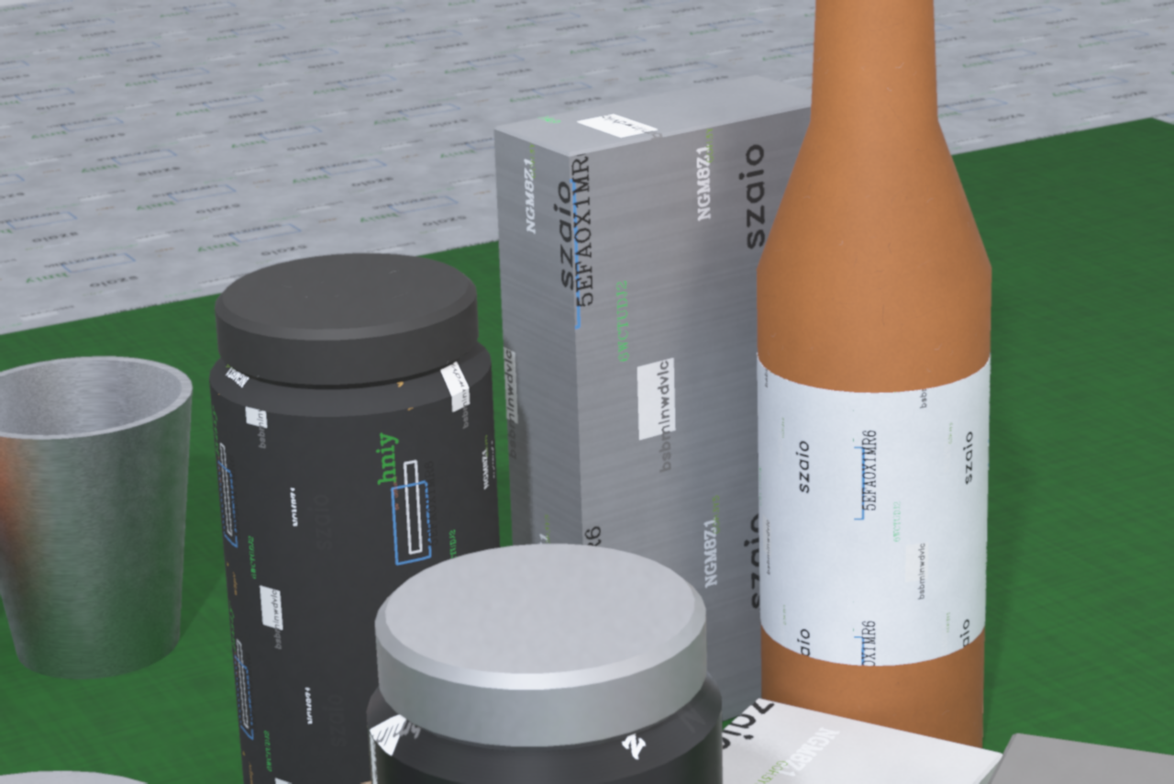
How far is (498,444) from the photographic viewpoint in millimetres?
977

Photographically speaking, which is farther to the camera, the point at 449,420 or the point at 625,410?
the point at 625,410

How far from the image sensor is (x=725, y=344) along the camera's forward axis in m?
0.732

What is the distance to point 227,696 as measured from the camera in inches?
31.30

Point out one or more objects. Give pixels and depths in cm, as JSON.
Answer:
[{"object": "jar", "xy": [340, 485], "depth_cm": 64.9}]

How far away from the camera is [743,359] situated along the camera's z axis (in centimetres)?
73.7

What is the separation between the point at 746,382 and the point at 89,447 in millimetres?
188

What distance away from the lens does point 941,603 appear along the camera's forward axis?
27.87 inches

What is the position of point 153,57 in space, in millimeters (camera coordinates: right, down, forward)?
(-750, -579, 4749)

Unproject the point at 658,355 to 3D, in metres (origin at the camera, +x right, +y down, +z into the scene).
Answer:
(0.019, -0.010, 0.720)

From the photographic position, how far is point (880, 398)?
2.244 feet

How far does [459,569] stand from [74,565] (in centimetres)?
30.1

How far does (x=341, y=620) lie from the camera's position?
66.2 centimetres

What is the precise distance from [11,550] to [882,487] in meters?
0.263

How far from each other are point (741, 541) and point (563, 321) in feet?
0.295

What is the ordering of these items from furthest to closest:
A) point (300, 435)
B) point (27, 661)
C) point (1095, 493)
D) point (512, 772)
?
point (1095, 493)
point (27, 661)
point (300, 435)
point (512, 772)

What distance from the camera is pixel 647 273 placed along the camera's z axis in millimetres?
710

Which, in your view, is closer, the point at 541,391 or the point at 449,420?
the point at 449,420
